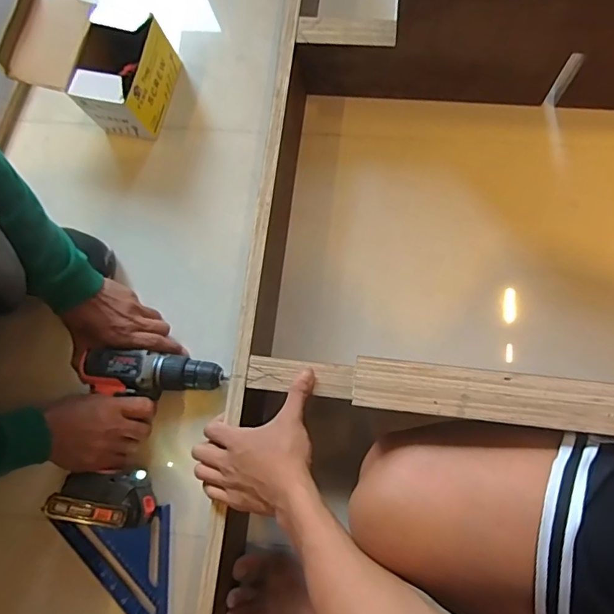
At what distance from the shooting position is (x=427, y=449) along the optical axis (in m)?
0.364

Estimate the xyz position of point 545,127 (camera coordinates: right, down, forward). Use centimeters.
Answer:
(36.1, -27.2, 68.2)

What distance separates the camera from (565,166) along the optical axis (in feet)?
2.223

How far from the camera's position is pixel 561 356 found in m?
0.608

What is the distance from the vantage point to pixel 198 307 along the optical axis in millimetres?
724

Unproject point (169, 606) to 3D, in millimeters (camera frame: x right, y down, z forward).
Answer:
(-177, 388, 625)

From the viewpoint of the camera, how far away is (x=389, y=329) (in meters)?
0.672

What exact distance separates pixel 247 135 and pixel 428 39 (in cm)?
31.1

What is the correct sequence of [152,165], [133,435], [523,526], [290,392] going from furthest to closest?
[152,165] > [133,435] > [290,392] > [523,526]

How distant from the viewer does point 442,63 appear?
0.631 metres

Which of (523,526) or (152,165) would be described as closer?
(523,526)

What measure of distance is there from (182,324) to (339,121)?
398 millimetres

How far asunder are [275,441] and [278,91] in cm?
44.8

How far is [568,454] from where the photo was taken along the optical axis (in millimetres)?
337

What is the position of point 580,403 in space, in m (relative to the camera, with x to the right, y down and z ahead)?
(0.206, 0.072, 0.337)

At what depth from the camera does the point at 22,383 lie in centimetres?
70.6

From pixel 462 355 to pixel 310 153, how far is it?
382 mm

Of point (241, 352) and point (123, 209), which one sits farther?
point (123, 209)

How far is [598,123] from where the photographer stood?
675mm

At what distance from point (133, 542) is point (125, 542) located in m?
0.011

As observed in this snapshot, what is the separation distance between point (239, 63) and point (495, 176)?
0.455 metres

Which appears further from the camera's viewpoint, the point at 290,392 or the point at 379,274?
the point at 379,274

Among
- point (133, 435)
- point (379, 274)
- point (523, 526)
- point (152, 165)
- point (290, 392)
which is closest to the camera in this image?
point (523, 526)
